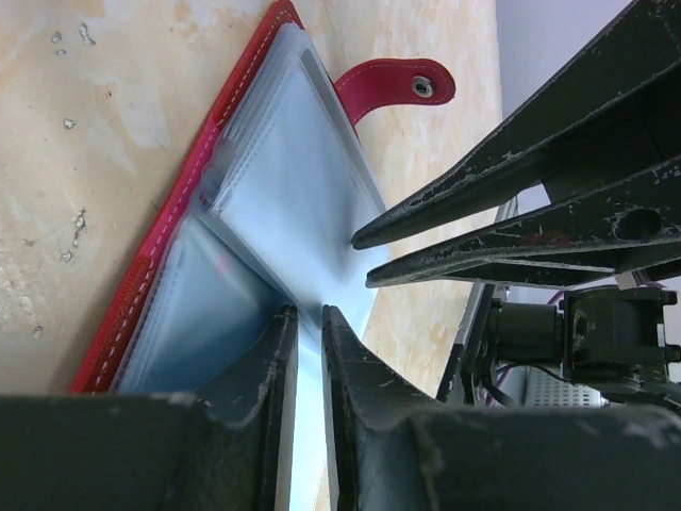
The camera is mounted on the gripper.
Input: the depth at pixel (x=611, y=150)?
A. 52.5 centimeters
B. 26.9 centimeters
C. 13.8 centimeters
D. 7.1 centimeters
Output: C
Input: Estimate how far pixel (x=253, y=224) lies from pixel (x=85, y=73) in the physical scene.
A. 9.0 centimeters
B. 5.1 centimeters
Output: B
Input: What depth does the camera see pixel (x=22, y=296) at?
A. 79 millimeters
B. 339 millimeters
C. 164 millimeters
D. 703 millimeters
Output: A
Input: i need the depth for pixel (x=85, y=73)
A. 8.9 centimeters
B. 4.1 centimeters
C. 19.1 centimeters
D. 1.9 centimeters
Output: A
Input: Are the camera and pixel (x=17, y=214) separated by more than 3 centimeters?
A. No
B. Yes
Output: B
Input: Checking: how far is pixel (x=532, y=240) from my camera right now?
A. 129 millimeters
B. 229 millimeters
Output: A
